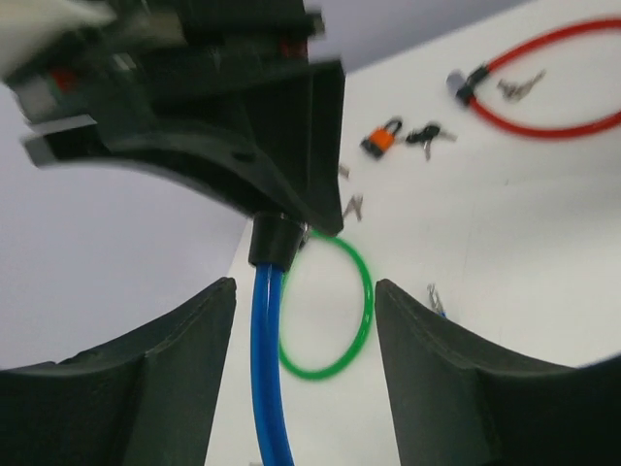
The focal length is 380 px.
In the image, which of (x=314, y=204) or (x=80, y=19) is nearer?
(x=80, y=19)

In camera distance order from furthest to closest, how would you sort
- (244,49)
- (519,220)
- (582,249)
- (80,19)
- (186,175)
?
1. (519,220)
2. (582,249)
3. (186,175)
4. (244,49)
5. (80,19)

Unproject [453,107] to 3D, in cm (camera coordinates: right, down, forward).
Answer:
(20.7, -19.4, 55.2)

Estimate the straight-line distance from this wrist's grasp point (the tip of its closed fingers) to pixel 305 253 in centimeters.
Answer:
47.2

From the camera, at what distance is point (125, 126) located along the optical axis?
9.6 cm

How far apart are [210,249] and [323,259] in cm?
24.8

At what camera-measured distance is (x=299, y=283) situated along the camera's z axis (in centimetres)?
59.8

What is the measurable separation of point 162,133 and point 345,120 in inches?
25.55

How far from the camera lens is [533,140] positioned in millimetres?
446

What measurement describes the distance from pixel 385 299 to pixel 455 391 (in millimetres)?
61

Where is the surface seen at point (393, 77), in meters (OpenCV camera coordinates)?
(0.145, -0.292, 0.678)

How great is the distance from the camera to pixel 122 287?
59.6 cm

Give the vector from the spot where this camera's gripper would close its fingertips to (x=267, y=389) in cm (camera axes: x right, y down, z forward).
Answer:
(-1.5, 4.4, 0.5)

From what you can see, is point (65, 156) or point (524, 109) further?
point (524, 109)

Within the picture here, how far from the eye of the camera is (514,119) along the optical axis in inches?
18.71

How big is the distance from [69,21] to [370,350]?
1.442 ft

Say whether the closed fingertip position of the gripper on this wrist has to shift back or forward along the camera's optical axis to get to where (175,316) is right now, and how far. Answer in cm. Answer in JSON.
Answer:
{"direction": "back", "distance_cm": 4.7}

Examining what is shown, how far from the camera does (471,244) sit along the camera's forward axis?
0.441 m

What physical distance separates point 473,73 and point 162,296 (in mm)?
599

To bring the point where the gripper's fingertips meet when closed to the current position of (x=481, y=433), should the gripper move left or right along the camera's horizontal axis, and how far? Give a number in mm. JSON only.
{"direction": "right", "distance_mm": 31}

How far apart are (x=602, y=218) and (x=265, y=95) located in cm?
37.5

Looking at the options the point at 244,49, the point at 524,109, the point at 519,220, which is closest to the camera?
the point at 244,49

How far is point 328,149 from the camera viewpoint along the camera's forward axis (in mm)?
173

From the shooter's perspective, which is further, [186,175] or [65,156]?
[186,175]

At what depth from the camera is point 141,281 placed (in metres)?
0.617

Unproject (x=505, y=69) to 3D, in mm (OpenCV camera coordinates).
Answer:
(268, -236, 519)

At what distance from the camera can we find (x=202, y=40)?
108mm
